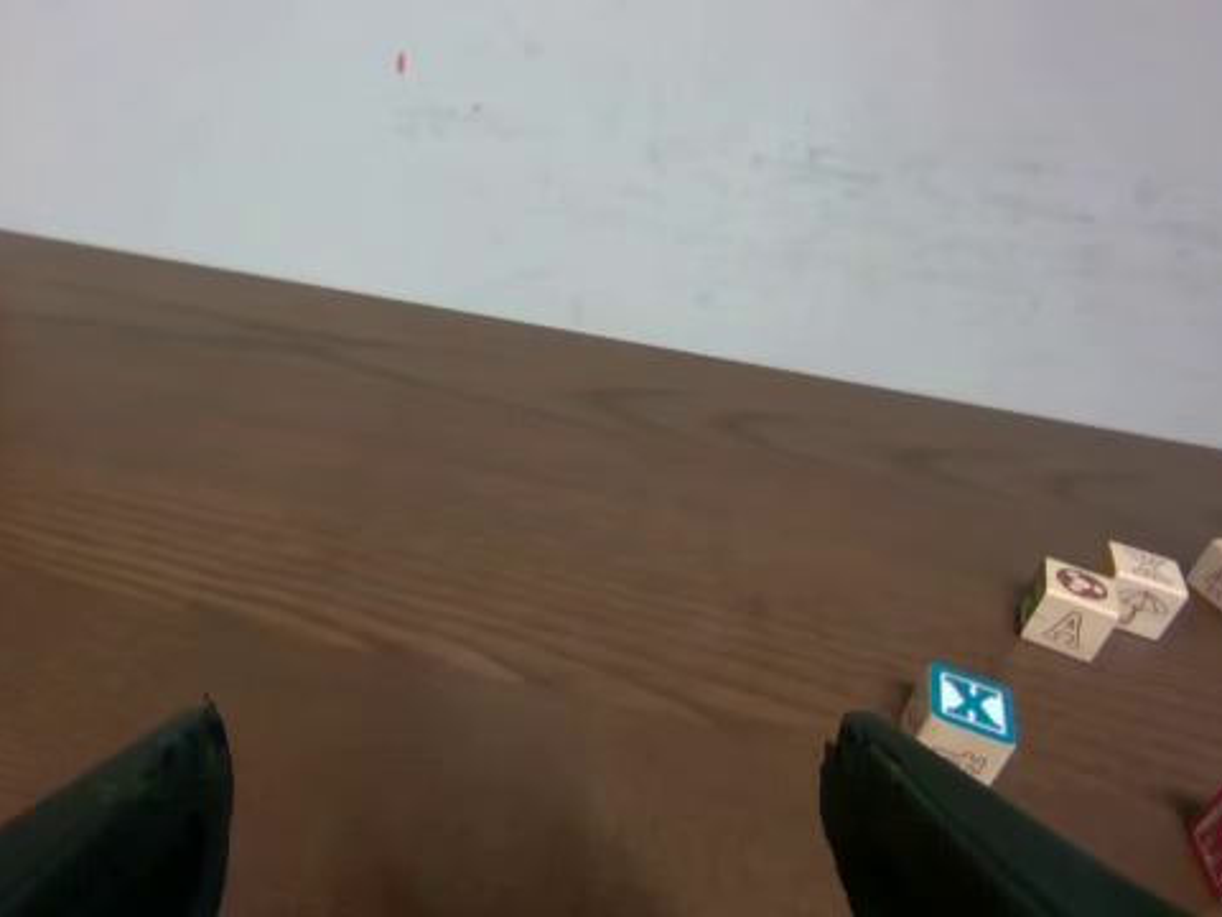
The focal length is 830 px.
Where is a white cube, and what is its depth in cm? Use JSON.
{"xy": [1149, 582], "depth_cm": 37.8}
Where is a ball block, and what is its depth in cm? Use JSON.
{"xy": [1070, 612], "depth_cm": 36.3}
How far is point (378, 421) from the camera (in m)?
0.48
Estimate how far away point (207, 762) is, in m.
0.09
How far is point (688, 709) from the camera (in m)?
0.32
